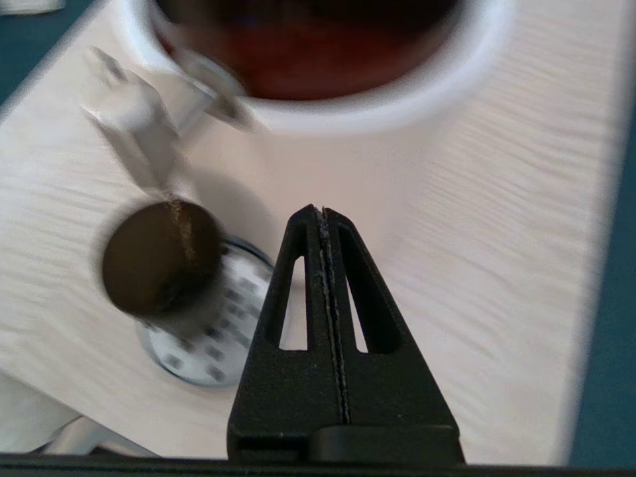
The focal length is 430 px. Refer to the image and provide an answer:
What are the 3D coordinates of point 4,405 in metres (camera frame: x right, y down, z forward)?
(-0.808, 0.431, 1.021)

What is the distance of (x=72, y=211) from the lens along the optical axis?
1.382 ft

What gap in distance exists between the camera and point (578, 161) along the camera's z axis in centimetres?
46.7

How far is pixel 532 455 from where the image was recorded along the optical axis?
0.355 meters

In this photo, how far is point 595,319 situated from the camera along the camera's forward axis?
402 mm

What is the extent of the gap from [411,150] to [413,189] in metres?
0.047

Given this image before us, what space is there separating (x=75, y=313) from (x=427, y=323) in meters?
0.323

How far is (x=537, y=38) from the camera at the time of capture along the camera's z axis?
0.533 m

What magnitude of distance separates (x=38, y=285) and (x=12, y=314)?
0.111 ft

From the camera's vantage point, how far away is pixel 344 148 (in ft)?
1.494

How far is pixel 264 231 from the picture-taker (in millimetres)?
415

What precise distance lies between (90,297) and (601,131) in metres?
0.553

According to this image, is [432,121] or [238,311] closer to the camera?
[238,311]

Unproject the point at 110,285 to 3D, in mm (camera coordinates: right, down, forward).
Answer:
(-116, 26, 229)

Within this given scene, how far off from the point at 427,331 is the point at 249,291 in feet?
0.537

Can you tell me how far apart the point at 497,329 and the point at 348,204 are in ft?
0.579

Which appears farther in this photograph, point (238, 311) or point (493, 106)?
point (493, 106)

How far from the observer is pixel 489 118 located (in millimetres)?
483

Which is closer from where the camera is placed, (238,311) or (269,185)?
(238,311)

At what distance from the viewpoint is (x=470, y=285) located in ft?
1.338

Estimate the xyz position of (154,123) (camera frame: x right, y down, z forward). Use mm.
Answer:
(-61, -42, 153)
